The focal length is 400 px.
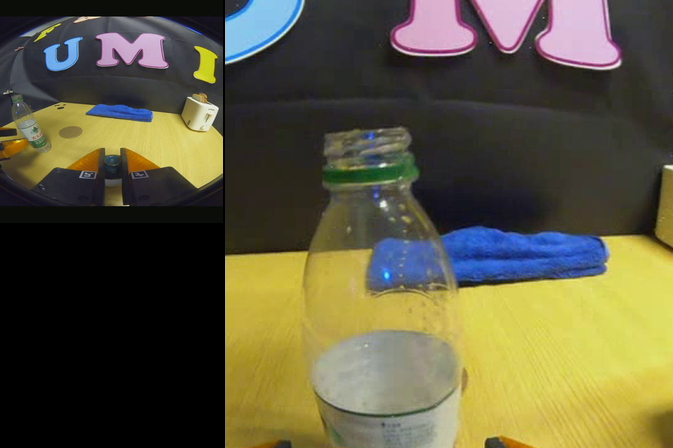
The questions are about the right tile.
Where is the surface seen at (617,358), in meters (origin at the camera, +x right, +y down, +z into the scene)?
(0.170, 0.140, 0.343)

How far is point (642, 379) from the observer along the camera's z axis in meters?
0.31

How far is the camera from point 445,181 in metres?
0.60

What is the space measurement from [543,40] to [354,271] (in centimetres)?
55.7

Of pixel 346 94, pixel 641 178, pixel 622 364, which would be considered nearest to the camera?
pixel 622 364

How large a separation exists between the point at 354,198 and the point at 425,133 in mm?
462

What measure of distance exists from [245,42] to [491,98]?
1.169 feet

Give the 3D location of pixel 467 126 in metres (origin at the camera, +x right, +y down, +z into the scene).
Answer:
(0.031, -0.163, 0.569)

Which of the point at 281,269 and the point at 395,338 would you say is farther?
the point at 281,269

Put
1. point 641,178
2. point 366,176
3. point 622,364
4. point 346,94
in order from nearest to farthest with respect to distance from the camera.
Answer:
point 366,176 < point 622,364 < point 346,94 < point 641,178

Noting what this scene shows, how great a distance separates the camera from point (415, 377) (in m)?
0.13

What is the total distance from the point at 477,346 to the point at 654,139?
1.771ft

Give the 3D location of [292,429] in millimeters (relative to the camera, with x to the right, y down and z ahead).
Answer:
(-111, 173, 241)

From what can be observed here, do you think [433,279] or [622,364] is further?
[622,364]

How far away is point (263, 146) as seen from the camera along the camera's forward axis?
511mm

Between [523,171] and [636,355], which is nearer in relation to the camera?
[636,355]

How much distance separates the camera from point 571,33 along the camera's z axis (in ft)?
1.75

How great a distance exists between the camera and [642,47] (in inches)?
22.09

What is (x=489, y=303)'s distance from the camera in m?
0.46

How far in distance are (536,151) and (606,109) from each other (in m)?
0.16

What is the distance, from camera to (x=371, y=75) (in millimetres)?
505

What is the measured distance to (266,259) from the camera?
0.57 m
